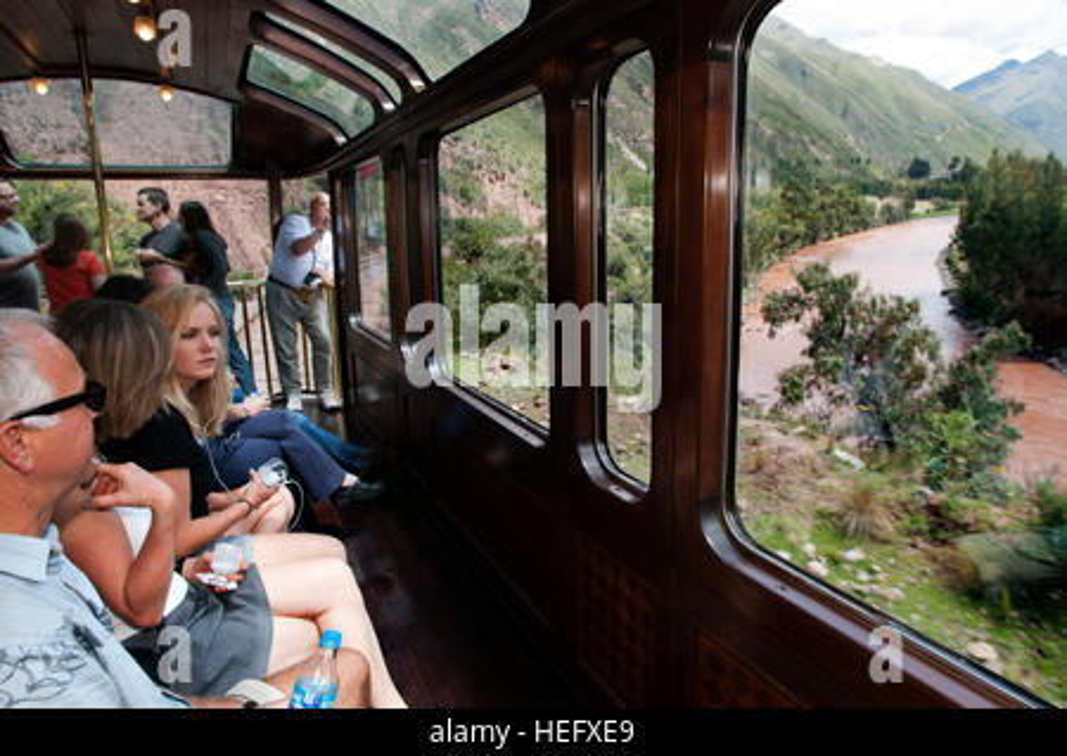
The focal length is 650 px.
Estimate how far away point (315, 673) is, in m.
1.395
